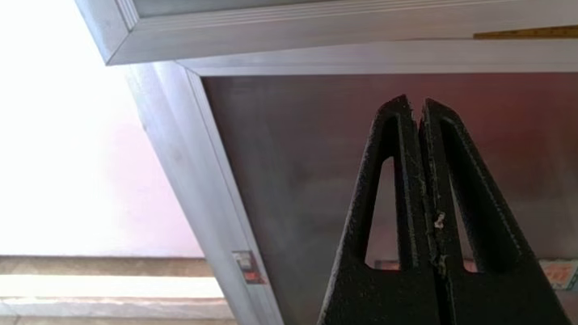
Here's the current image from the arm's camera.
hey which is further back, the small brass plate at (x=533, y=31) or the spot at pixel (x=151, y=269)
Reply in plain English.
Out of the small brass plate at (x=533, y=31) and the spot at pixel (x=151, y=269), the one further from the camera is the spot at pixel (x=151, y=269).
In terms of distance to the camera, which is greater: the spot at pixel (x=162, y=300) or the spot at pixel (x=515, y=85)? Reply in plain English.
Seen from the camera, of the spot at pixel (x=162, y=300) and the spot at pixel (x=515, y=85) the further one is the spot at pixel (x=162, y=300).
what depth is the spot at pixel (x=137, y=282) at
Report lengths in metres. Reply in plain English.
The distance from the camera to the spot at pixel (x=137, y=282) is 1.22 m.
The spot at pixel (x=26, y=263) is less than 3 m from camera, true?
Yes
